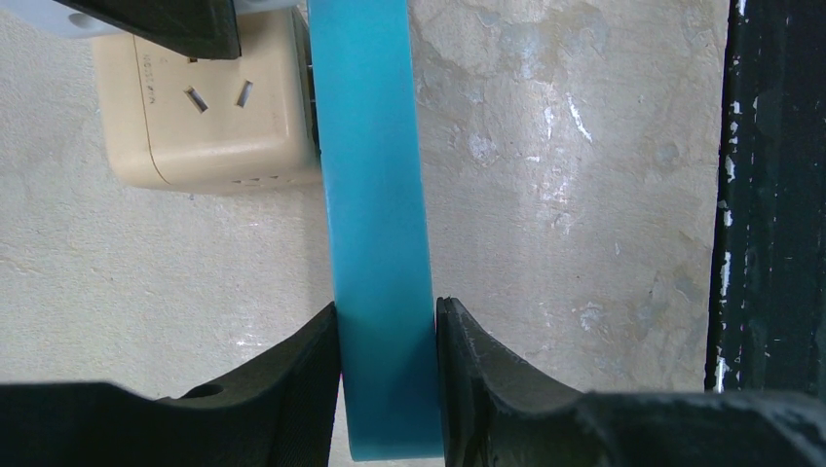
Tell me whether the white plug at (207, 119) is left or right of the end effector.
left
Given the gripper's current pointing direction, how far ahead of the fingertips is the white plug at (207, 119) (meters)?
0.023
